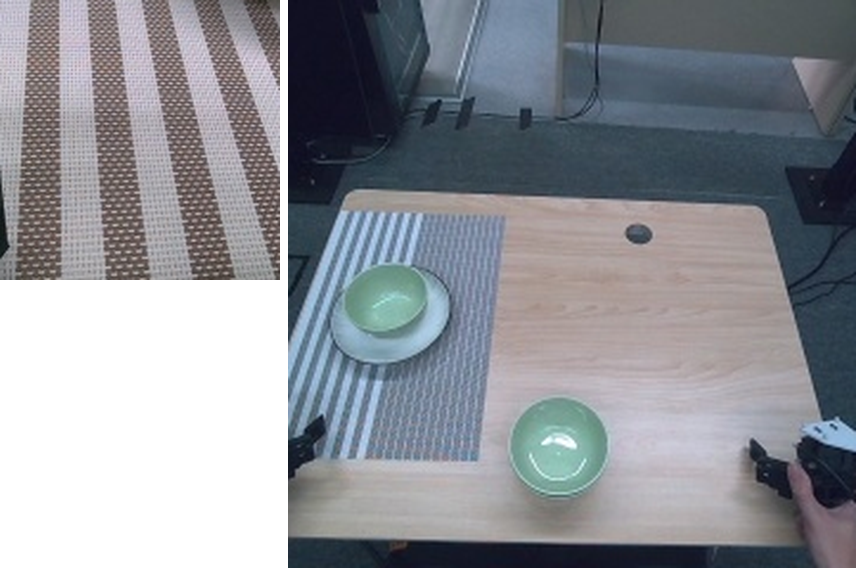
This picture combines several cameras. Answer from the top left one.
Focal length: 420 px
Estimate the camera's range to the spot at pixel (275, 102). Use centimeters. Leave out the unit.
14.9
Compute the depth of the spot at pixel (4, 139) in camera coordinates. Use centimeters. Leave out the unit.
12.7
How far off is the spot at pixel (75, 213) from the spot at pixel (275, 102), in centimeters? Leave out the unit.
8.1
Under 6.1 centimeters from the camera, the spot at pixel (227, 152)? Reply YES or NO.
NO
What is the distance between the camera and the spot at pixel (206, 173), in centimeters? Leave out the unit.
12.8
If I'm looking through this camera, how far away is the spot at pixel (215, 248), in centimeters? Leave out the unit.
11.3
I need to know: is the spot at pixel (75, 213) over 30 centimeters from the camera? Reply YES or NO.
NO
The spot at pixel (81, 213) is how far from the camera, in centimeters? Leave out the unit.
11.5
